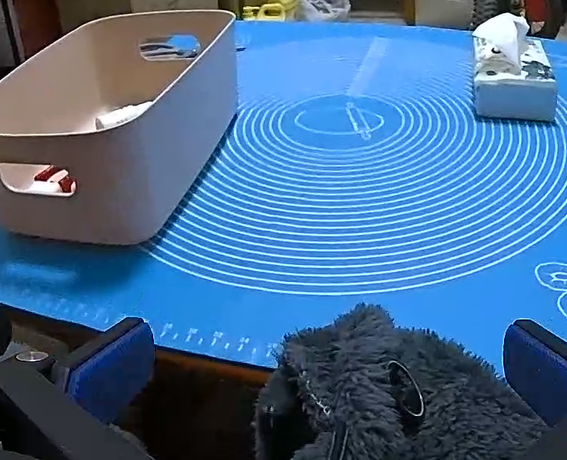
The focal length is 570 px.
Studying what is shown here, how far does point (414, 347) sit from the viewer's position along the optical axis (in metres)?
0.21

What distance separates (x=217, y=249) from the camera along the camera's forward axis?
0.47 m

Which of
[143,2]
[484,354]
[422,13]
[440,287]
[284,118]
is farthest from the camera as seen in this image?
[422,13]

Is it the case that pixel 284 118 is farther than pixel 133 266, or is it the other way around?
pixel 284 118

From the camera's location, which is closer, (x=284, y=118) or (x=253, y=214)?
(x=253, y=214)

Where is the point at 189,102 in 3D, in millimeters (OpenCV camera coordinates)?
(-83, -110, 496)

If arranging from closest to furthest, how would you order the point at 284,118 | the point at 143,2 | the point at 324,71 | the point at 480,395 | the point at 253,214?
the point at 480,395, the point at 253,214, the point at 284,118, the point at 324,71, the point at 143,2

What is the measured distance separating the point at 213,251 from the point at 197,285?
0.04 m

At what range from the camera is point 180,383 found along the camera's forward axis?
0.41 metres

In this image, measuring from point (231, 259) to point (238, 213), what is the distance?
6.2 centimetres

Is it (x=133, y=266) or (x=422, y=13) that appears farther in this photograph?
(x=422, y=13)

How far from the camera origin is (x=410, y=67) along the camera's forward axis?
736mm

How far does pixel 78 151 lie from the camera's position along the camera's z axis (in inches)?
16.21

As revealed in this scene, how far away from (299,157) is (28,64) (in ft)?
0.99

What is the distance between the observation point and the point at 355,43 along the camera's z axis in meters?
0.82

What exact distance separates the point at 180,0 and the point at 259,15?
0.45 m

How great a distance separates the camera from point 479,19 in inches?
39.50

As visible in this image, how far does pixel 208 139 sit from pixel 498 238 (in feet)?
0.95

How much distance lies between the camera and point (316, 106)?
0.67 metres

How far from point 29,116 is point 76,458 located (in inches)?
22.48

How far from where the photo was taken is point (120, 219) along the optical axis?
0.46 metres

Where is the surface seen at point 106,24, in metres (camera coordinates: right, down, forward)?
(-0.218, -0.244, 0.650)

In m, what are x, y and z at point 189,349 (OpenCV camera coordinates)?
(-0.065, 0.082, 0.389)
